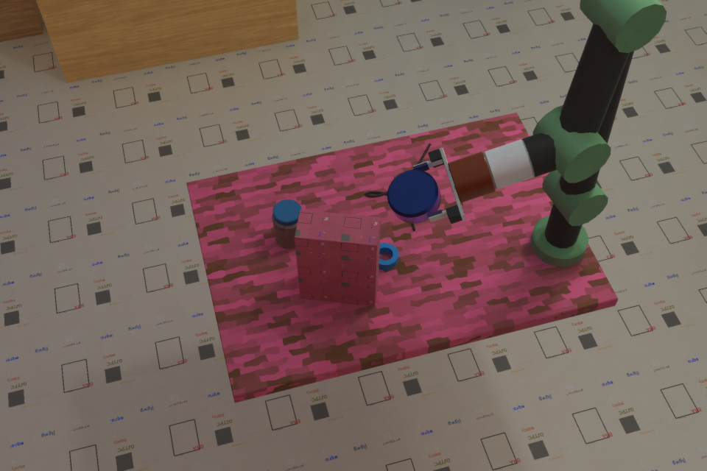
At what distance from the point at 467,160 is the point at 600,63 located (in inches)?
9.81

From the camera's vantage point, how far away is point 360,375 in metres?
2.46

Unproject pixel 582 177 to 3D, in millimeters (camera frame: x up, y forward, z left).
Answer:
(92, 1376, -367)

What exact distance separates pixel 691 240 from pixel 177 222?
5.412 ft

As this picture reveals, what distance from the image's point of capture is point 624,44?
1256 millimetres

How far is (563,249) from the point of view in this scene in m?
1.72

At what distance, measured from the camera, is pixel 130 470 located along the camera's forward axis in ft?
7.53

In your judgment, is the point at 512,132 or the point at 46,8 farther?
the point at 46,8

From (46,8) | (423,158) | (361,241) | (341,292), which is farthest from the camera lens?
(46,8)

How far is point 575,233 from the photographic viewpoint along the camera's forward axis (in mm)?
1693

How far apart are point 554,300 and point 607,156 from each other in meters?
0.42

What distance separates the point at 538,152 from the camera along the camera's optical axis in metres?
1.35

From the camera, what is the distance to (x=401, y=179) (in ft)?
4.62

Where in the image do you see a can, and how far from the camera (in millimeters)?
(414, 196), 1393 millimeters

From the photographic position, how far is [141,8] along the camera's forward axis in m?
2.99

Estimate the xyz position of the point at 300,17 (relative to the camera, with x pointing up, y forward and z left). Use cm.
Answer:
(85.7, 337.5, 21.0)

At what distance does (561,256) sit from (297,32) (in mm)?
1861

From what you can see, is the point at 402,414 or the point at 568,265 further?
the point at 402,414
